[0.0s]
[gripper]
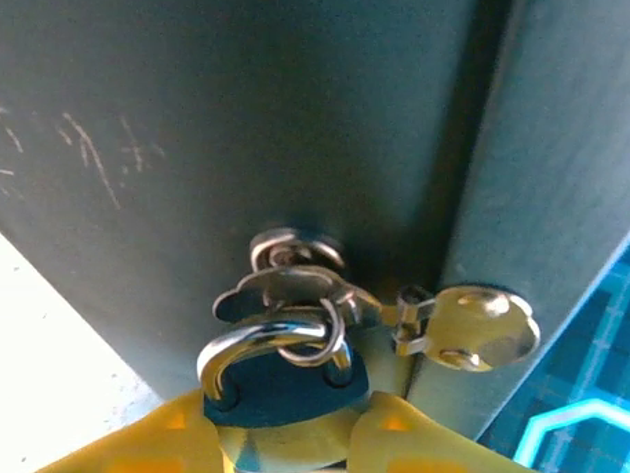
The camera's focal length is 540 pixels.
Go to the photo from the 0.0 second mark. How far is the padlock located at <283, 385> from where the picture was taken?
8.0 cm
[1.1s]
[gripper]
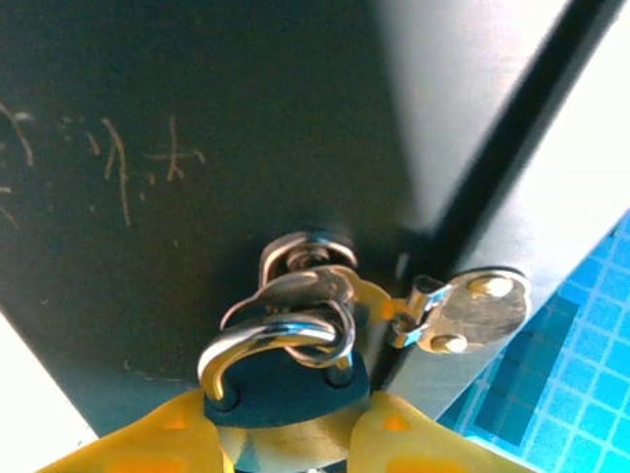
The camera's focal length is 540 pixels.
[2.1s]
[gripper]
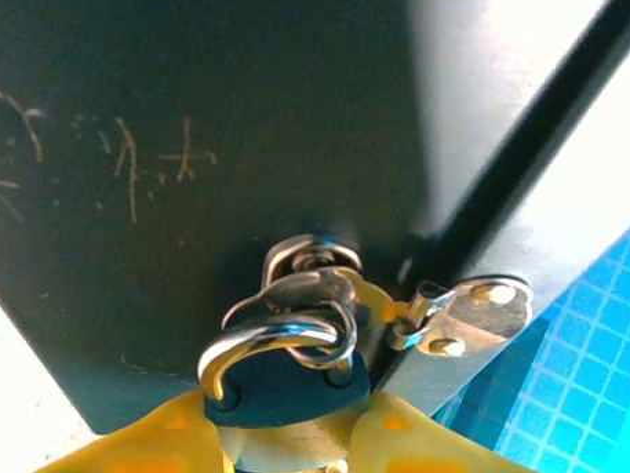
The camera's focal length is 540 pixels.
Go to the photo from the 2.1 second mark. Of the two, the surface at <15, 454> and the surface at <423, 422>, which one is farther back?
The surface at <15, 454>
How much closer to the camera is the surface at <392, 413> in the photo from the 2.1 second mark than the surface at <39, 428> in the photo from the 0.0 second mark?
7.3 cm
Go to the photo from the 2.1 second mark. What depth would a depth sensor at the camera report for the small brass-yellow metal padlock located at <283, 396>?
8.0 cm
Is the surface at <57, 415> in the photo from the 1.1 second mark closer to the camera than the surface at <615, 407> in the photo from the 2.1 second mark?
Yes
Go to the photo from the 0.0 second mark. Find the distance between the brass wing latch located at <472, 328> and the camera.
7.3 cm
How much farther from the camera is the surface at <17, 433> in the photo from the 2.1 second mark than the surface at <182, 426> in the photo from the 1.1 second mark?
13.4 cm
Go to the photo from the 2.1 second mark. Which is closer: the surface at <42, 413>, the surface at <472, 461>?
The surface at <472, 461>
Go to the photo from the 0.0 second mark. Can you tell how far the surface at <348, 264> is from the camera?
7.1 cm
